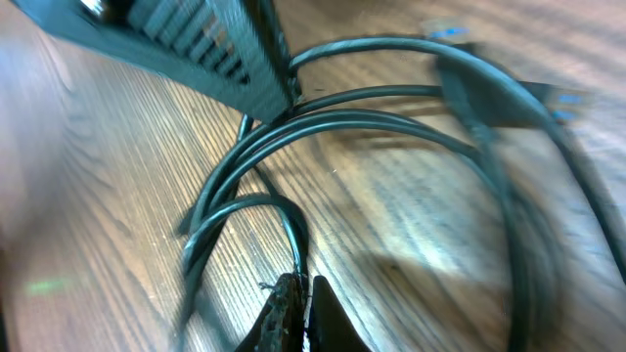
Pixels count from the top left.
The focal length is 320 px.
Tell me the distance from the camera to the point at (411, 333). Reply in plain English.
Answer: Looking through the camera, the point at (411, 333) is about 13.6 cm away.
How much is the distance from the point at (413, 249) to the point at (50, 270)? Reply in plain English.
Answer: The distance from the point at (413, 249) to the point at (50, 270) is 32.7 cm.
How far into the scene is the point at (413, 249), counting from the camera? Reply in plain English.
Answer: The z-distance from the camera to the point at (413, 249) is 14.0 cm.
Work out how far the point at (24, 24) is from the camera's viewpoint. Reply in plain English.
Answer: The distance from the camera to the point at (24, 24) is 41.5 cm.
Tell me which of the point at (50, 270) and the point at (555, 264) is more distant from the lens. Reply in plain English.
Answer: Of the two, the point at (50, 270) and the point at (555, 264), the farther is the point at (50, 270).
